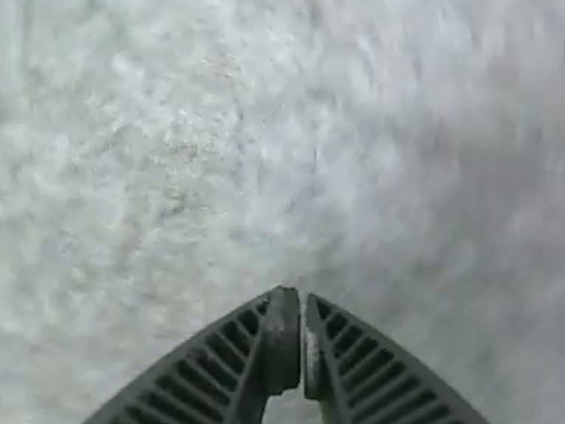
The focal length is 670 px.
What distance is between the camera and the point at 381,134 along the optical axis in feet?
0.584

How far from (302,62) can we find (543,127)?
0.240 feet

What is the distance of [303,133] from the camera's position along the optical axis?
0.173 metres

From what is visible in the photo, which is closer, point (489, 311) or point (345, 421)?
point (345, 421)

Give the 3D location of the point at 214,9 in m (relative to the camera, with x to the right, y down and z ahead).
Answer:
(-0.018, -0.053, 0.175)

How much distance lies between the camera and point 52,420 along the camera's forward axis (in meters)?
0.145

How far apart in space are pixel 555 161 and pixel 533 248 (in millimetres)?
27

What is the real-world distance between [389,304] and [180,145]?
6.5cm

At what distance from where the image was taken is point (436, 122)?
0.182 m

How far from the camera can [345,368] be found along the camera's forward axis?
0.108 meters

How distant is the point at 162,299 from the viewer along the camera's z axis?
155mm

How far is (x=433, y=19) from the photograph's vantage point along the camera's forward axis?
0.623 ft

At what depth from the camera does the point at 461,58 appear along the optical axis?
0.620ft

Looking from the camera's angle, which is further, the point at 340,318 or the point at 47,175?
the point at 47,175

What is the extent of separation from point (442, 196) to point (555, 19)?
7.2cm

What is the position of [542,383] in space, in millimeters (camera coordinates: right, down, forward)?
(67, 44, 171)

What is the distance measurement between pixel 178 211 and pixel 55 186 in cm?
2.8

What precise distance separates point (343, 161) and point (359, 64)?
29mm

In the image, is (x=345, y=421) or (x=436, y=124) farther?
(x=436, y=124)

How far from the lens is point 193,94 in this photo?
16.9 cm

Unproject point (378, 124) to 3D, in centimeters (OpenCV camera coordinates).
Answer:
(2.6, -2.4, 17.8)
